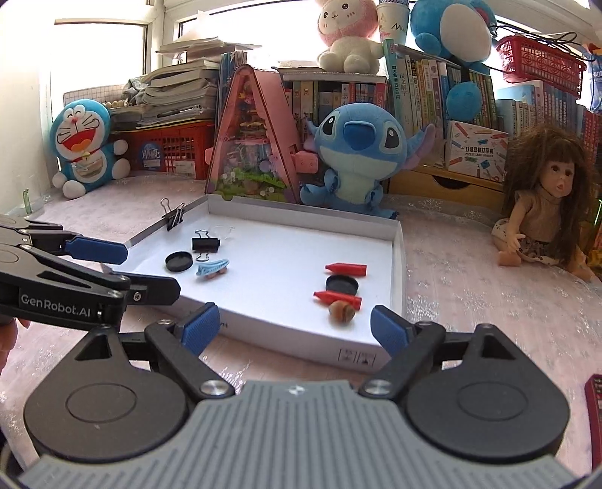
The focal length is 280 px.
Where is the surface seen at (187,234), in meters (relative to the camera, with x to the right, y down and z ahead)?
(-0.156, -0.007, 0.378)

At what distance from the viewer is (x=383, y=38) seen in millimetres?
460

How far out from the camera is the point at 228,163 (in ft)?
1.605

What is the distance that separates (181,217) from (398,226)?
0.301 metres

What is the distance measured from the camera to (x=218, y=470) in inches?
1.29

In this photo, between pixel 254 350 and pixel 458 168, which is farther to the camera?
pixel 458 168

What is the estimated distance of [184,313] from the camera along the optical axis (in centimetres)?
22.5

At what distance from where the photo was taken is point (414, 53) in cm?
43.8

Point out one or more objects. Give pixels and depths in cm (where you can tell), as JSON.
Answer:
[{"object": "round blue-and-white plush", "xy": [87, 147], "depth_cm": 51.9}, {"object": "brown acorn", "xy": [341, 311], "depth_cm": 23.8}, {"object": "doll", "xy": [546, 203]}]

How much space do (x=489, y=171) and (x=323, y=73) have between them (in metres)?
0.373

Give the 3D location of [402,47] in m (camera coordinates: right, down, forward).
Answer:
(0.211, -0.388, 0.440)

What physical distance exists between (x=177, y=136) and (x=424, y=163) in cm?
53.8

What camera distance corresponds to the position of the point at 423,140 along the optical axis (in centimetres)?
42.7

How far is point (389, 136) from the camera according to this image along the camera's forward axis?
383mm

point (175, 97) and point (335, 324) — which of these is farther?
point (175, 97)

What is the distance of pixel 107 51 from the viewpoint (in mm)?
574

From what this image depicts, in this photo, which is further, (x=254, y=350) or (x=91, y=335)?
(x=254, y=350)

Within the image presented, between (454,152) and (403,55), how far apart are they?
22.4 cm
